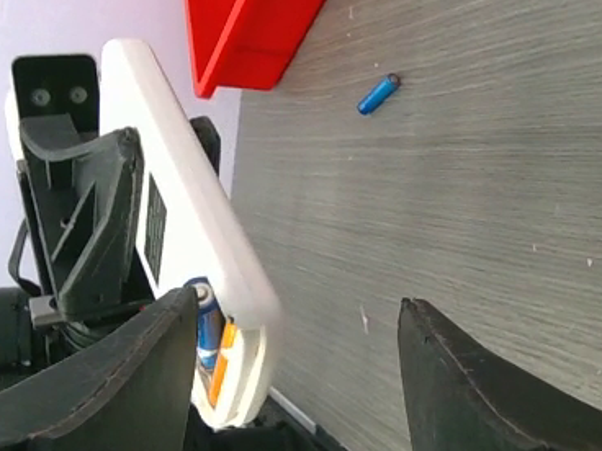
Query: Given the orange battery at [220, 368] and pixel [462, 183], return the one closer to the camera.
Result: The orange battery at [220, 368]
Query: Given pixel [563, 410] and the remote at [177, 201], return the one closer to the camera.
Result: Pixel [563, 410]
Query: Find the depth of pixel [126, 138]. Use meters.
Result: Roughly 0.192 m
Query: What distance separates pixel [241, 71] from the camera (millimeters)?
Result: Roughly 598 mm
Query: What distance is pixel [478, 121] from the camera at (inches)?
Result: Roughly 14.5 in
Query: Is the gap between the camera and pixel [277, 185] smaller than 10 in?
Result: Nope
